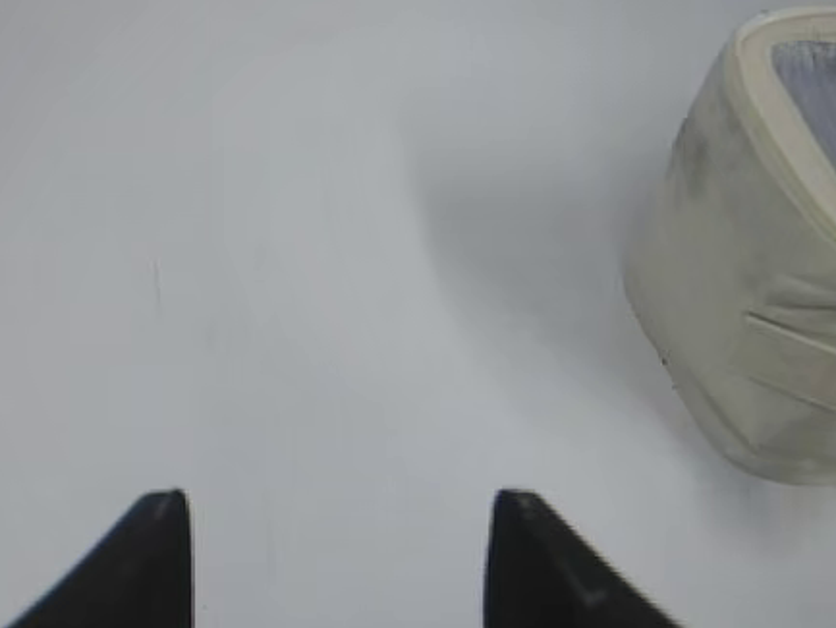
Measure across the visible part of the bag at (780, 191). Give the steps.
True size: about 19.2 cm
Edges: (780, 14), (780, 480)
Size in the image = 480 - 14 = 466 px
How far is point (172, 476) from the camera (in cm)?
40.8
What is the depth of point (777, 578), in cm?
38.6
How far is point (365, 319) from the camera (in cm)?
46.8
